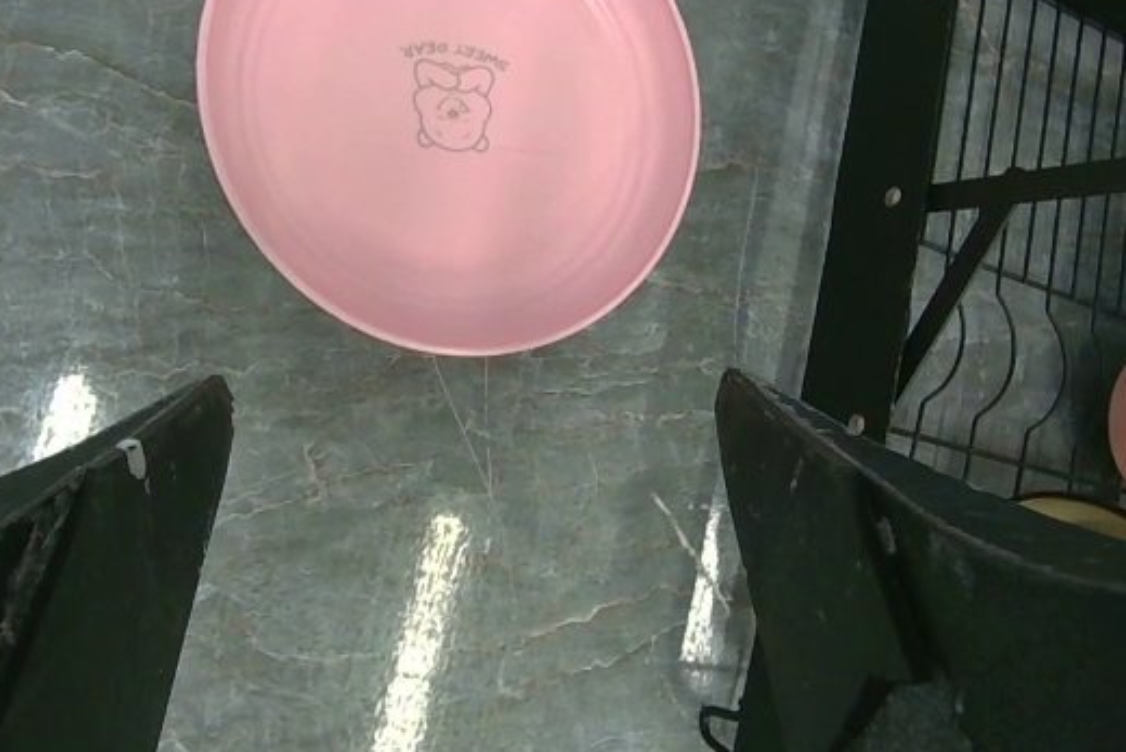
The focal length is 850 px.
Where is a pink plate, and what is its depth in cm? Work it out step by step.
Pixel: (449, 72)
Opposite edges: (200, 94), (698, 94)
Size in pixels = 698 - 200 = 498 px
Real size ≈ 19.8 cm
Distance = focal length · real size / size in pixels = 850 · 19.8 / 498 = 33.8 cm
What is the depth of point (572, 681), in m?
0.35
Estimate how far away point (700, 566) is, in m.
0.38
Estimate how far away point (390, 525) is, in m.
0.33
